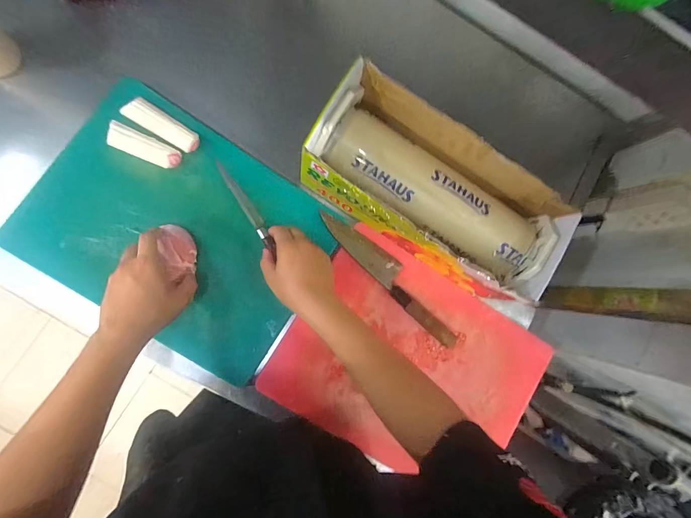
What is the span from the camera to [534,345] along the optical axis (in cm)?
55.2

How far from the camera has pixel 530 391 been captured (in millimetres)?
542

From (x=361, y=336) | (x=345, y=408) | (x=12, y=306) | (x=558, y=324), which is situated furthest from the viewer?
(x=12, y=306)

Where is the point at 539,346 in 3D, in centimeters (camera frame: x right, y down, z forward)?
(32.1, 14.6, 55.3)

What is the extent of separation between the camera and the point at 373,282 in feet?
1.701

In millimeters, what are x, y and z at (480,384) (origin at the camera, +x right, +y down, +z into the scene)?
(214, 200, 532)

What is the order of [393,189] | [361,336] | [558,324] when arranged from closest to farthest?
[361,336] < [393,189] < [558,324]

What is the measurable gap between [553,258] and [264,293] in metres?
0.403

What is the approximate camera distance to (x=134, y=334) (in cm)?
37.4

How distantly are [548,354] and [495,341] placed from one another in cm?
9.5

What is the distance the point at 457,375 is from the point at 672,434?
34.6 centimetres

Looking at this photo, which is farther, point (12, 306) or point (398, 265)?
point (12, 306)

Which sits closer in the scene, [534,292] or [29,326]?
[534,292]

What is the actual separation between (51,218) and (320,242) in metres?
0.377

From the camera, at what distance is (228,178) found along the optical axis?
0.496 m

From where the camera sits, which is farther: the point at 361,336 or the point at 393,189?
the point at 393,189

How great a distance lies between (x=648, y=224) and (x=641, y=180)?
0.079m

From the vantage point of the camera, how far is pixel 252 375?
50.1 cm

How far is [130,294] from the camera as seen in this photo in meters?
0.384

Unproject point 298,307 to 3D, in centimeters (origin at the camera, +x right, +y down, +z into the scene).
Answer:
(-5.9, 6.1, 42.3)

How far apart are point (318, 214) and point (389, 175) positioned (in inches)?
5.07

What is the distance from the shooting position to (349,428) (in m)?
0.512

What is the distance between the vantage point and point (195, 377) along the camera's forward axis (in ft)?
1.654
